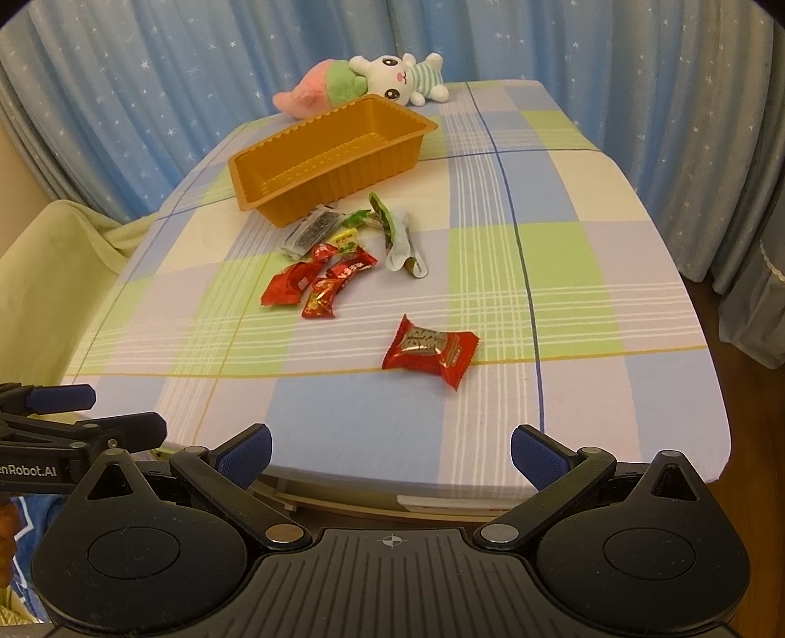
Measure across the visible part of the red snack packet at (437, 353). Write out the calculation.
Physical span: about 6.1 cm
Opposite edges: (393, 341), (469, 362)
Span in pixels = sqrt((469 - 393)^2 + (362 - 341)^2) = 79 px
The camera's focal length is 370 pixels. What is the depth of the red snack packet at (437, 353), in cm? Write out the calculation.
Depth = focal length * physical span / span in pixels = 370 * 6.1 / 79 = 28.6 cm
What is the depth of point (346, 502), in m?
0.79
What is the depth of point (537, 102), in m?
0.57
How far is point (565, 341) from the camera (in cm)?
27.9
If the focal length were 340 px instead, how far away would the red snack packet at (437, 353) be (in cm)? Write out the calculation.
Depth = focal length * physical span / span in pixels = 340 * 6.1 / 79 = 26.3 cm
